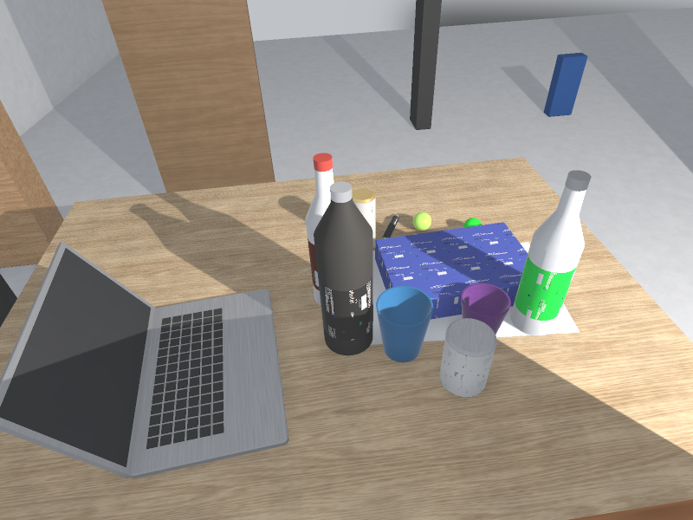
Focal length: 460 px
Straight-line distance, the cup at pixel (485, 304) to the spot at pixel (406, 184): 50.0 cm.
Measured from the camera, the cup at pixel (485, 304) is 82.3 cm away.
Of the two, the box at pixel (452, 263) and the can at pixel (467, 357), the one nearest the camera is the can.
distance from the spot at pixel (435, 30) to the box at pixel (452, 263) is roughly 214.8 cm
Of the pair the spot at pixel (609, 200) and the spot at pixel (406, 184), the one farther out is the spot at pixel (609, 200).
